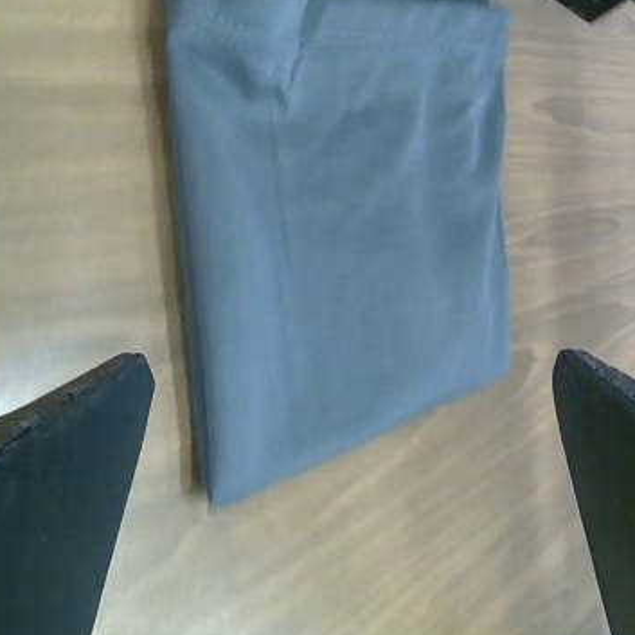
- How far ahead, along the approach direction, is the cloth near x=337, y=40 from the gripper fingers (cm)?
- about 14.8 cm
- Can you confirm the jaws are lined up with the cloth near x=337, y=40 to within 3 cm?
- yes
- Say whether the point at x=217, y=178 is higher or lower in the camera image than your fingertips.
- higher
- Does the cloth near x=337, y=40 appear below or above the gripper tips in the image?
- above
